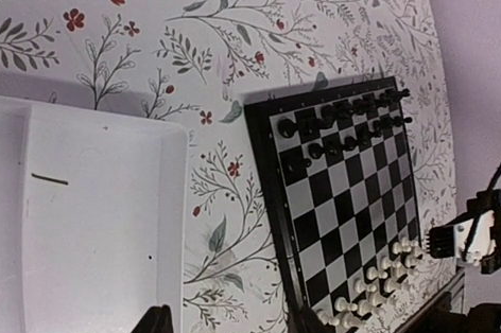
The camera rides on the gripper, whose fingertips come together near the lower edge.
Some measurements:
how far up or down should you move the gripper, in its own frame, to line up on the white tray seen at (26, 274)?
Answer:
down 7.4 cm
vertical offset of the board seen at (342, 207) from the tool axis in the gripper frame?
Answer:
down 13.5 cm
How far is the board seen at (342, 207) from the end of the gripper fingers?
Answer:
29.6 cm
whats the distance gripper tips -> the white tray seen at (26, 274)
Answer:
16.8 cm
